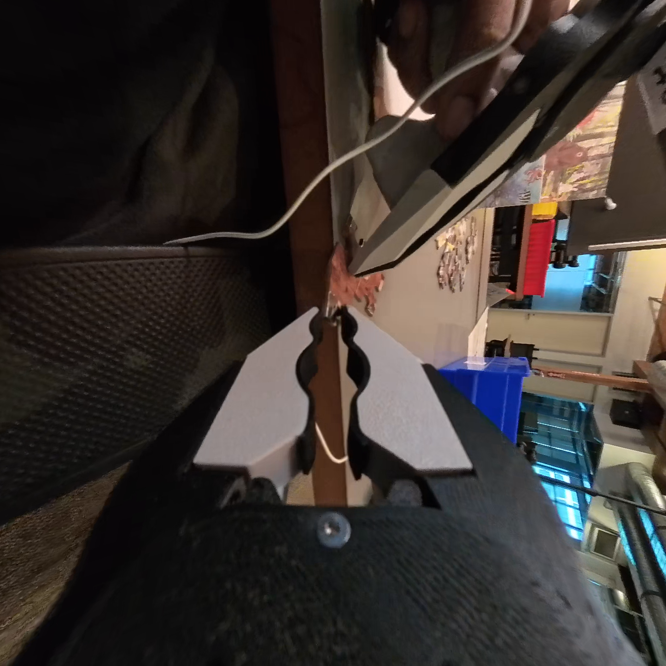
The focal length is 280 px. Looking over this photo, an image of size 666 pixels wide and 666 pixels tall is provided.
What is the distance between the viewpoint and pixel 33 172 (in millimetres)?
107

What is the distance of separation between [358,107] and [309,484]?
0.268m

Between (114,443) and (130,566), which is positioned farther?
(114,443)

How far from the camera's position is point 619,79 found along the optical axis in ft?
0.432

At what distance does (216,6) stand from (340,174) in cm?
9.3

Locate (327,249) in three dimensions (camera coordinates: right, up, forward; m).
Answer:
(-0.003, 0.047, 0.160)

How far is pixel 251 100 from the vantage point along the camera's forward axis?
165mm

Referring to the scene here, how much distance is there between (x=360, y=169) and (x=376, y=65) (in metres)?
0.061

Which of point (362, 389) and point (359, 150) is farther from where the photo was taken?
point (359, 150)

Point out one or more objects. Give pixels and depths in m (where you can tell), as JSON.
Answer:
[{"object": "blue plastic bin", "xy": [483, 390]}, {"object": "table", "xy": [399, 305], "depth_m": 0.246}, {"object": "white cable", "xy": [325, 173]}]

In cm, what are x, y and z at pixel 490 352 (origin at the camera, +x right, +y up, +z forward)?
(250.2, -29.7, 447.3)

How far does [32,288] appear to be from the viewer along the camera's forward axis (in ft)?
0.345

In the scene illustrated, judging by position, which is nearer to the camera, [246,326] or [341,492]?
[246,326]

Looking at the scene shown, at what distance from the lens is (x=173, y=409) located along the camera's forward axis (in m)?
0.148

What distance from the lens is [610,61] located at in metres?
0.107

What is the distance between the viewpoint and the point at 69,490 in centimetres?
11.9

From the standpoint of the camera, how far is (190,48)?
0.134 m

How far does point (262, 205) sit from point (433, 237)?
0.111 m
